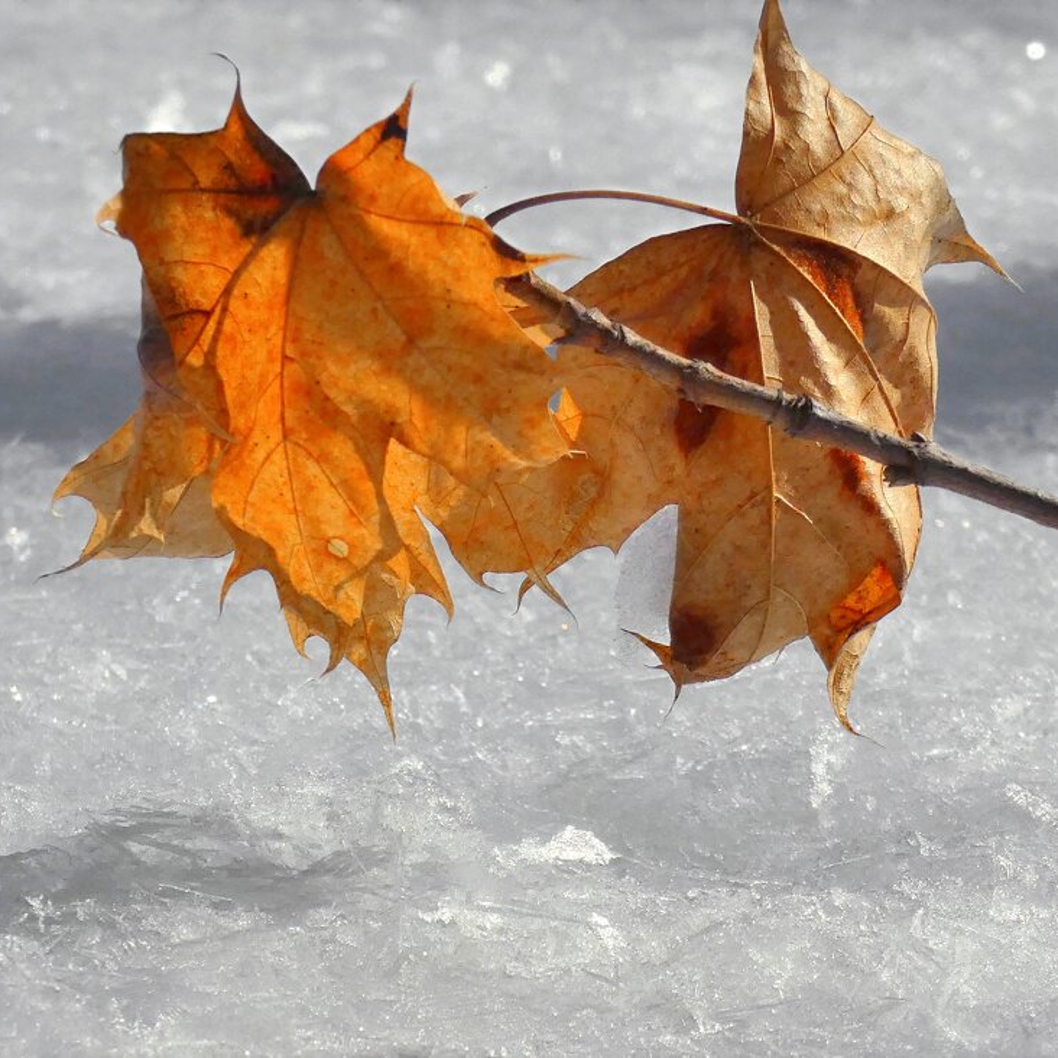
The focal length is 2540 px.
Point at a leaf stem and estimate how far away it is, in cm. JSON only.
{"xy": [610, 194], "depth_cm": 38.4}
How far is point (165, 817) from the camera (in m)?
0.516
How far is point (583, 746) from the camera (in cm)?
55.4
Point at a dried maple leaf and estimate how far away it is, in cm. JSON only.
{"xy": [314, 376], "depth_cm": 38.5}
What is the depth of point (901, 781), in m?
0.543
